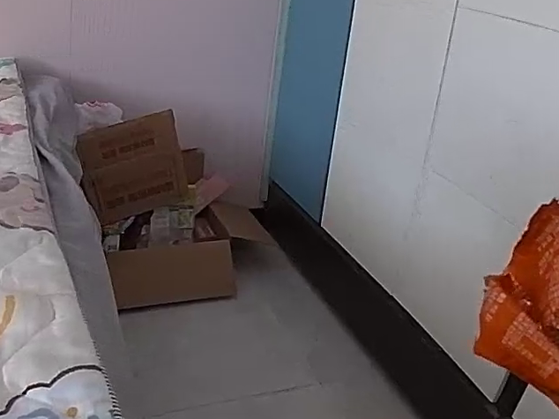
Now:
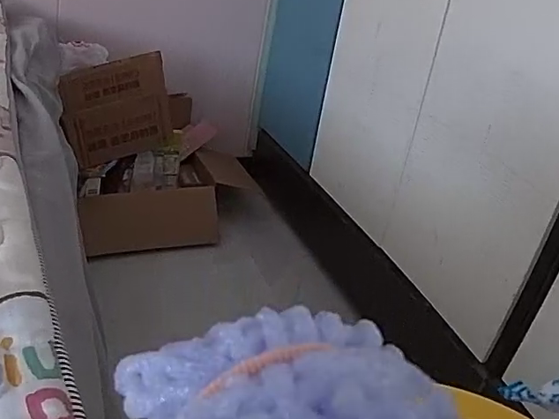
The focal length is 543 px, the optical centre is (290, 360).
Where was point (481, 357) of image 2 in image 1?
[492, 397]
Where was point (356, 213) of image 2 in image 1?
[368, 261]
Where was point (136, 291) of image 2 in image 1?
[158, 344]
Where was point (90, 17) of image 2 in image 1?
[102, 75]
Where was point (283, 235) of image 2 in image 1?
[298, 284]
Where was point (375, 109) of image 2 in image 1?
[381, 161]
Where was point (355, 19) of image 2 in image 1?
[359, 73]
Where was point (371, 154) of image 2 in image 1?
[380, 205]
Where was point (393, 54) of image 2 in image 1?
[397, 106]
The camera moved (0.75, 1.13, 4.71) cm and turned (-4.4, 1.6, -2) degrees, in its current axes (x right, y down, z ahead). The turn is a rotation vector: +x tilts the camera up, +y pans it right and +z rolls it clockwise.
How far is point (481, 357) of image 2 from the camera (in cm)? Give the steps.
Match in image 1: (492, 397)
Lens distortion: too large to triangulate
Estimated depth: about 90.4 cm
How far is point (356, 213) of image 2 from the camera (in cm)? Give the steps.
Match in image 1: (368, 261)
Lens distortion: small
With the camera's turn undone = (368, 261) rotated by (4.4, -1.6, 2) degrees = (358, 220)
Parallax in y = 220 - 213 = 7 px, too small to triangulate
Estimated depth: about 119.2 cm
